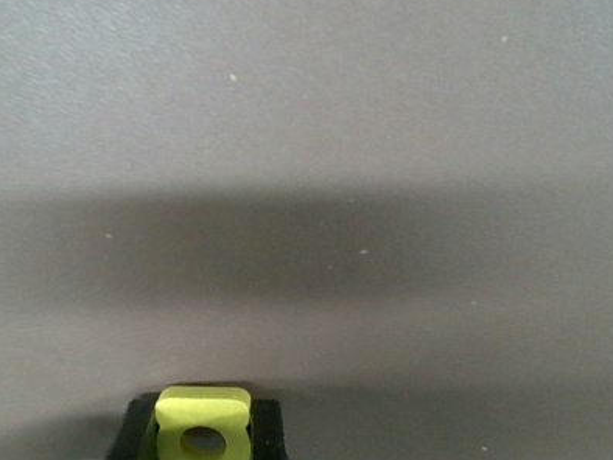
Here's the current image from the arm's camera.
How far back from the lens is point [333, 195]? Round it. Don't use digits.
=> six inches
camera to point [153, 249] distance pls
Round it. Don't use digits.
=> six inches
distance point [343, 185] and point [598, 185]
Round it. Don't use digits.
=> three inches
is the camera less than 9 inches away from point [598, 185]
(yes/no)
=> yes
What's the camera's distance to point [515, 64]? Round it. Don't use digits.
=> seven inches
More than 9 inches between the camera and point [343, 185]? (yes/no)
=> no
